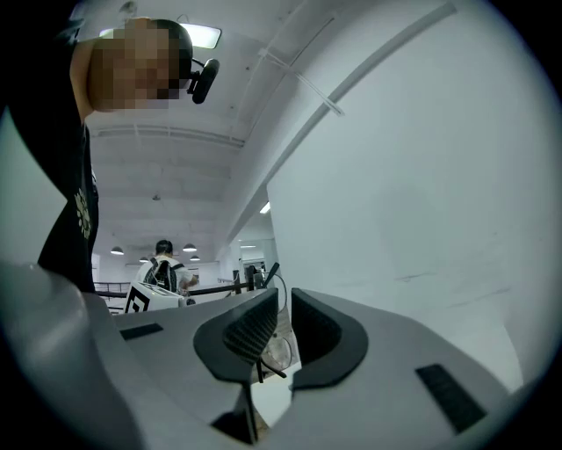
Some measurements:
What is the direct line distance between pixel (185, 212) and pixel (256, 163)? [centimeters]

Approximately 392.5 centimeters.

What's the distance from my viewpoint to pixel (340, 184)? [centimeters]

Approximately 69.2 centimeters.

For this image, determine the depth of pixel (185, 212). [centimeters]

Approximately 408.2 centimeters.

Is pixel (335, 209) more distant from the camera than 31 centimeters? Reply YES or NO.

YES.

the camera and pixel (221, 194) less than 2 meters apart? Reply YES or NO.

NO.

